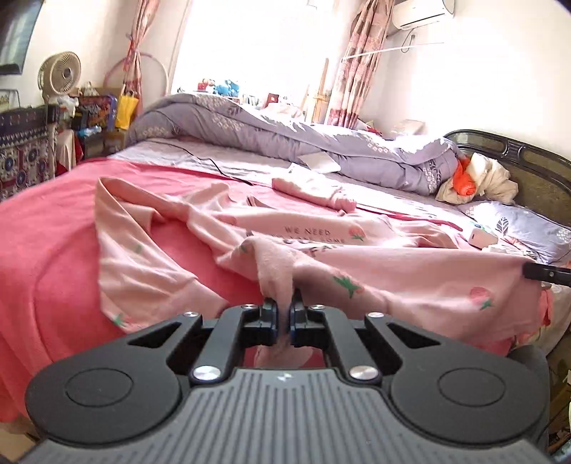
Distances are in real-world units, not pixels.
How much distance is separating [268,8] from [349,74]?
60.86 inches

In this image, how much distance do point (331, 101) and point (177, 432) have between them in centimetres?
266.9

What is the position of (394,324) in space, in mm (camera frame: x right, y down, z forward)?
(38, 32, 85)

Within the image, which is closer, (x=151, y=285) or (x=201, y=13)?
(x=151, y=285)

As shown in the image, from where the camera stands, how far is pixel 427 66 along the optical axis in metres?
1.872

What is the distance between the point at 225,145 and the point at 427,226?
37.37 inches

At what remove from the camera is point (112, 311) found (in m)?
0.175

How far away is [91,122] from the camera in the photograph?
4.870ft

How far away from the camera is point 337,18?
2141 mm

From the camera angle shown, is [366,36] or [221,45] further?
[221,45]

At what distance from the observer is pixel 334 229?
40.3 cm

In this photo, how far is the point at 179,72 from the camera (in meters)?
2.372

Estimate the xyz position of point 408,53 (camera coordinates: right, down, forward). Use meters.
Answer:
(1.261, -1.871, 2.100)

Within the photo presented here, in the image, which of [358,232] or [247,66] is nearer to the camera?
[358,232]

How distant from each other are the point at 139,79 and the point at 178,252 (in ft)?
8.630

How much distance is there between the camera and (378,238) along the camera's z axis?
0.431 metres

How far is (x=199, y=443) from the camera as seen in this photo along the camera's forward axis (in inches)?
1.48

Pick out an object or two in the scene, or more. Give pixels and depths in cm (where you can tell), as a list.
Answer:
- rolled grey-purple duvet (286, 132): 117.2 cm
- red blanket (46, 250)
- folded pink garment (314, 189): 67.4 cm
- pink long-sleeved shirt (410, 271): 18.0 cm
